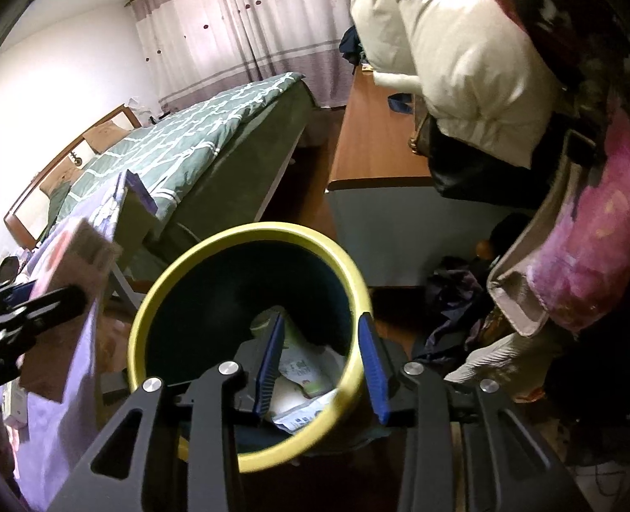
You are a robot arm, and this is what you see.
- I want the one farther from the camera, point (x=493, y=324) or point (x=315, y=277).
1) point (x=315, y=277)
2) point (x=493, y=324)
- 2) point (x=493, y=324)
- What is the distance between the camera and point (x=525, y=135)?
1) 81 millimetres
2) 118 millimetres
- 2) 118 millimetres
- Length of the straight line joining point (x=525, y=135) and point (x=166, y=78)?
1) 3738 millimetres
2) 7426 millimetres
- 1) 3738 millimetres
- Which is closer to where the photo was taken from, point (x=408, y=107) or point (x=174, y=69)?
1) point (x=174, y=69)
2) point (x=408, y=107)
- 2) point (x=408, y=107)
- what's the real distance point (x=408, y=107) to point (x=392, y=452)
1) 2315 millimetres
2) 1080 millimetres
3) 4962 millimetres
- 2) 1080 millimetres
- How far away from the viewer does point (x=392, y=452) sit?
1) 278 millimetres
2) 2519 millimetres
3) 1208 millimetres
4) 579 millimetres
- 4) 579 millimetres
- Calculate the distance from point (x=174, y=69) to point (x=493, y=324).
1) 7757 millimetres
2) 16058 millimetres
3) 33241 millimetres
4) 3747 millimetres
- 4) 3747 millimetres
- Depth estimate for point (x=166, y=78), please.
1) 3382 millimetres
2) 4957 millimetres
3) 2307 millimetres
- 3) 2307 millimetres
